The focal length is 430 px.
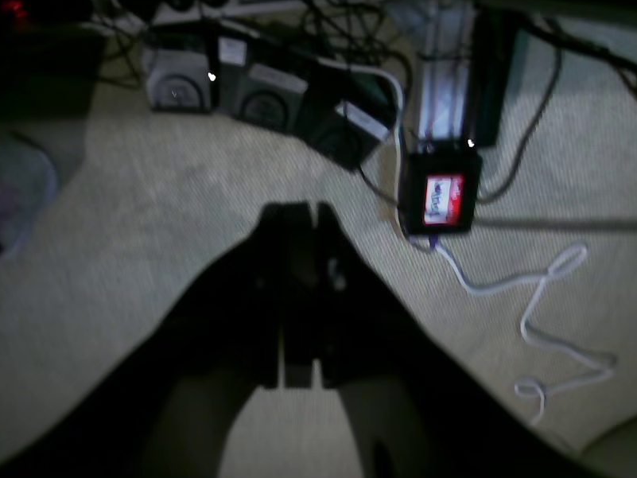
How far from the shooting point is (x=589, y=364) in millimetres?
1018

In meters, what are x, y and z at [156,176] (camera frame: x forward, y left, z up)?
(0.746, 0.285, 0.108)

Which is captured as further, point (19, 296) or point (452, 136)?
point (19, 296)

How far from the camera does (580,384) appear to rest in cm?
105.5

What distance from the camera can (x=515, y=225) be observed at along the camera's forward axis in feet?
2.773

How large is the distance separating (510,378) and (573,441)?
330 millimetres

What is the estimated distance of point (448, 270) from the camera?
0.876 meters

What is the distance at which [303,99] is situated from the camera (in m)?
0.654

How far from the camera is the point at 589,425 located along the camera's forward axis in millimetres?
1126

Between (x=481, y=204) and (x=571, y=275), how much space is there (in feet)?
0.857

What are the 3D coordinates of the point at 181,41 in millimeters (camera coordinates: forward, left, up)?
(589, 187, 268)

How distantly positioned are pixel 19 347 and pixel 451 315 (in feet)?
3.220

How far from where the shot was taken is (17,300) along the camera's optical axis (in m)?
0.875

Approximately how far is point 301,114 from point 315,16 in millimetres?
137

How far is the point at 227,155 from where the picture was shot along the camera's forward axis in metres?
0.730

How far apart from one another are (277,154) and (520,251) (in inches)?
20.26

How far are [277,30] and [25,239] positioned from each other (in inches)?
24.40

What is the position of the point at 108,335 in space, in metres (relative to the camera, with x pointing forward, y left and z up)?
(0.938, 0.474, -0.217)

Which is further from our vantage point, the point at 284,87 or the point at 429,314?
the point at 429,314

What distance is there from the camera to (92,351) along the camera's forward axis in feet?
3.155

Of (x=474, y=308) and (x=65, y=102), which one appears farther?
(x=474, y=308)
